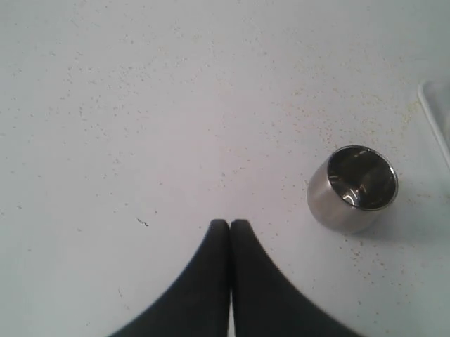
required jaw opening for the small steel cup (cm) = 8.8
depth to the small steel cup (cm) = 37.7
